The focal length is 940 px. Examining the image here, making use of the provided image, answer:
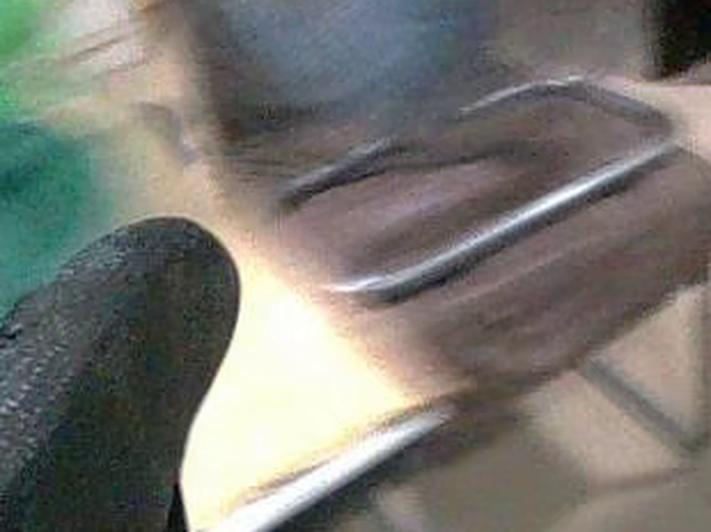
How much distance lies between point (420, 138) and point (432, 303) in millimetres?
175

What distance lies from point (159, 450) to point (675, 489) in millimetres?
964

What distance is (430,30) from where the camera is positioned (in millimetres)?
735

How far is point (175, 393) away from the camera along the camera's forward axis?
0.090 metres

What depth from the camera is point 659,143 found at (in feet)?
2.665

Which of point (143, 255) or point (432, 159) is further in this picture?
point (432, 159)

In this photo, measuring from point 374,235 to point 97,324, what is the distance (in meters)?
0.742

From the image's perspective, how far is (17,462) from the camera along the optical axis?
64 mm

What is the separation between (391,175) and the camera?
2.881ft

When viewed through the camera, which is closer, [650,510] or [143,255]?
[143,255]

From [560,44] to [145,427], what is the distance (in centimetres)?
75.4

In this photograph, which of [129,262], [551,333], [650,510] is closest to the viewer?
[129,262]

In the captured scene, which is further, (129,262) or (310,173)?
(310,173)

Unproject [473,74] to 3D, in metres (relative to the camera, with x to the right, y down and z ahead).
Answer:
(0.102, -0.162, 0.784)

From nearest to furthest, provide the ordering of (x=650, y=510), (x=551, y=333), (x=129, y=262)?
1. (x=129, y=262)
2. (x=551, y=333)
3. (x=650, y=510)

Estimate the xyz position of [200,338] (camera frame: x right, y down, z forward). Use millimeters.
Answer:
(-15, 7, 96)

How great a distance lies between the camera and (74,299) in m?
0.079

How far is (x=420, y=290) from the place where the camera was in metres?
0.762

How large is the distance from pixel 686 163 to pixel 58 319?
799 millimetres

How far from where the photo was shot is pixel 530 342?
2.550 ft

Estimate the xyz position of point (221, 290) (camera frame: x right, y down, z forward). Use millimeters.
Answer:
(-14, 3, 102)

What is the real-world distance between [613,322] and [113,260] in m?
0.762

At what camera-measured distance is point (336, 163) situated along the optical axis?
0.868 m
